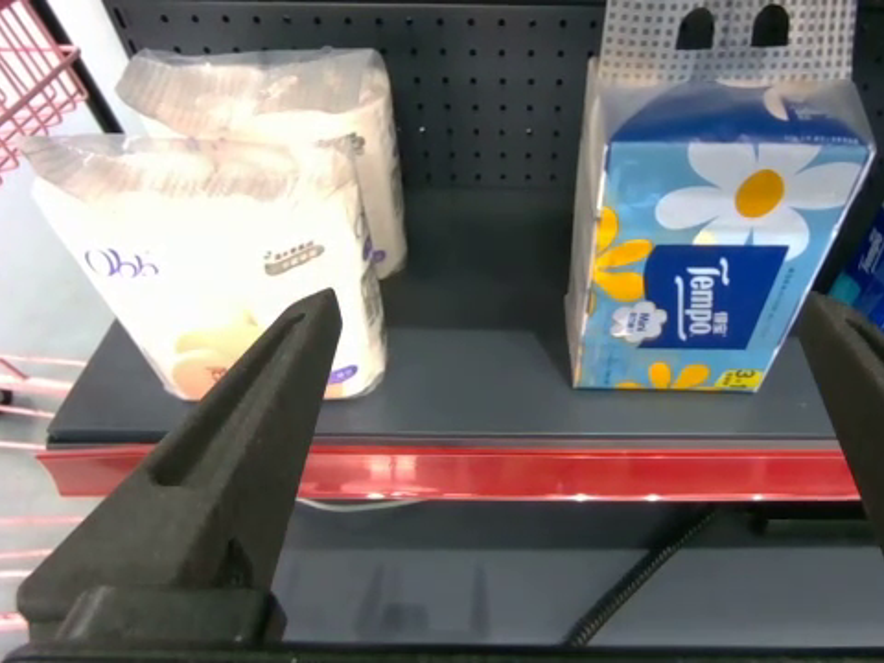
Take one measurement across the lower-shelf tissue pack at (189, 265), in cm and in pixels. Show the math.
True span ≈ 15.5 cm
Edge pixels: (81, 267), (370, 264)
Span in the image = √((370 − 81)² + (267 − 264)²) = 289 px
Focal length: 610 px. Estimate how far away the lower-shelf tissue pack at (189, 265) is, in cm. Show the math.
Depth = focal length × true span / span in the image = 610 × 15.5 / 289 = 32.7 cm
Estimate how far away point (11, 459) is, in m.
0.896
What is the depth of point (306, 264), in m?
0.334
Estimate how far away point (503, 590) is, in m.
0.693
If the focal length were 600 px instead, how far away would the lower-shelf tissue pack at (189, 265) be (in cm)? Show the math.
Depth = focal length × true span / span in the image = 600 × 15.5 / 289 = 32.2 cm
